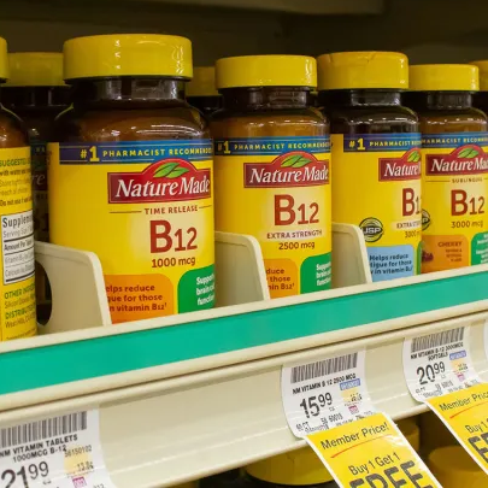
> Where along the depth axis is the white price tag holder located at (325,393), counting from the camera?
19.5 inches
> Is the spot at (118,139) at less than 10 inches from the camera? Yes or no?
no
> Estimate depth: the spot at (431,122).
23.4 inches
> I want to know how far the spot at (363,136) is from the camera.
21.8 inches
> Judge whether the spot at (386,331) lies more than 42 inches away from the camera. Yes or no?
no
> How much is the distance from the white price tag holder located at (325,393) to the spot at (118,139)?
5.3 inches
